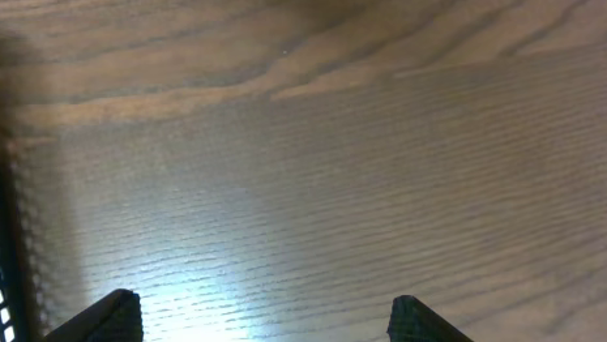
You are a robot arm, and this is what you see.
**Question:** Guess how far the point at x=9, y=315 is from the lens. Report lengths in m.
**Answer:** 0.238 m

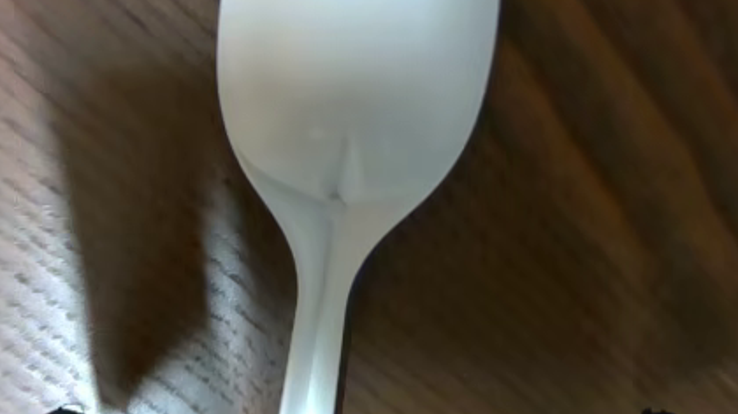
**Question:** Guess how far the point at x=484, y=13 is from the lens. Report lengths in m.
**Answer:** 0.080 m

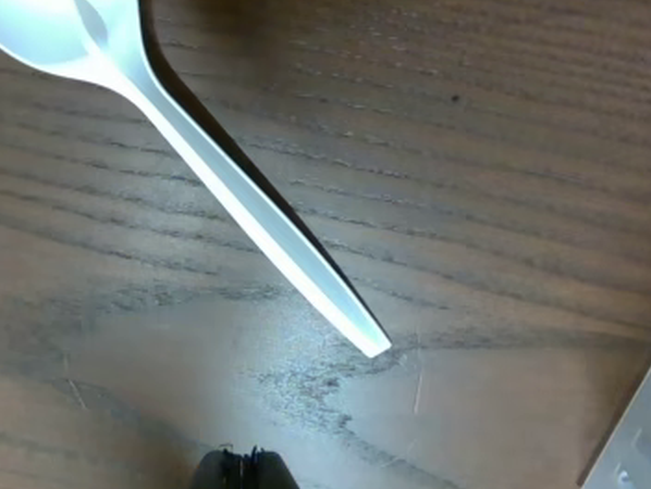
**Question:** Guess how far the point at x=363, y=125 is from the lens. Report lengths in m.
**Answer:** 0.150 m

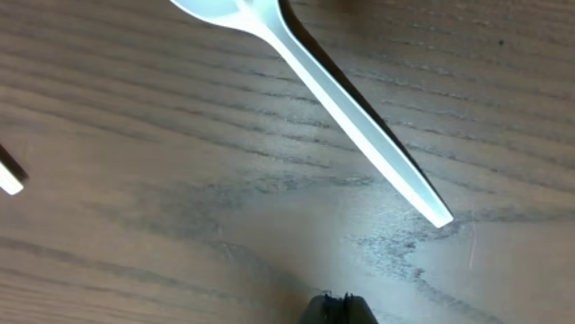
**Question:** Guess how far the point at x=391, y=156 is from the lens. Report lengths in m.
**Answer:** 0.159 m

